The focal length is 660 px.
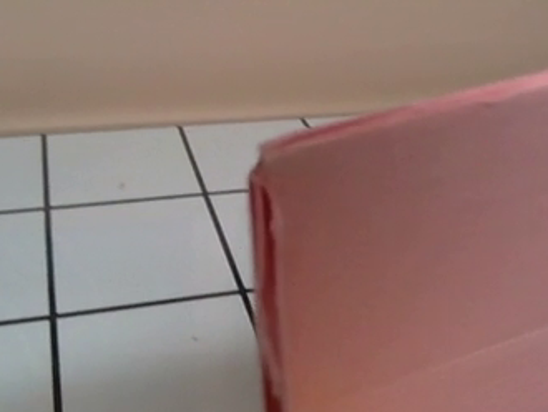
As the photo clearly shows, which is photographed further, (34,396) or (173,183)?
(173,183)

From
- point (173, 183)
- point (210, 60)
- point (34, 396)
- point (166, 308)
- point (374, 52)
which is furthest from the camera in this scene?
point (374, 52)

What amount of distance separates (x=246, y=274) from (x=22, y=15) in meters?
0.260

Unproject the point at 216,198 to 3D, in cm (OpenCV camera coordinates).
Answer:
(-3.7, -0.4, 43.4)

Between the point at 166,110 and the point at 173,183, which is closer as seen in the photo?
the point at 173,183

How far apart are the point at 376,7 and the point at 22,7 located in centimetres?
27.1

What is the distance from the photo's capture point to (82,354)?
310mm

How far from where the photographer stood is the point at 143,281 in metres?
0.359

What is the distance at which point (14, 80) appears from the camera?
1.639 feet

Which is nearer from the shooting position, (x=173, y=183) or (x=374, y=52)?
(x=173, y=183)

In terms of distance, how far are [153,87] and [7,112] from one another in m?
0.111

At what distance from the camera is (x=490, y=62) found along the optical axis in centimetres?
60.9

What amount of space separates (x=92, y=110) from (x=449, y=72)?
0.312m

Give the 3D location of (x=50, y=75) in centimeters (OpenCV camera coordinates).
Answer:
(-16.7, -9.6, 50.6)

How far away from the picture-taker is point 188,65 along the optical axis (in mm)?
532

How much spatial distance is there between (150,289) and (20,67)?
237 mm

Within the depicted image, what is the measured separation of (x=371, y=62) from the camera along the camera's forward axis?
0.575 m

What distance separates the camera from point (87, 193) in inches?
16.79

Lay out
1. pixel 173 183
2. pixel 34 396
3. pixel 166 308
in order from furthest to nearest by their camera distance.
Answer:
pixel 173 183 → pixel 166 308 → pixel 34 396

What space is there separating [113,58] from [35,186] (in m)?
0.133

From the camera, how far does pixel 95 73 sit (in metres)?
0.514

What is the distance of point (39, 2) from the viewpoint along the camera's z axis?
478mm

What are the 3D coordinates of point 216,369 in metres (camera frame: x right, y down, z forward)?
(-0.027, 0.078, 0.308)
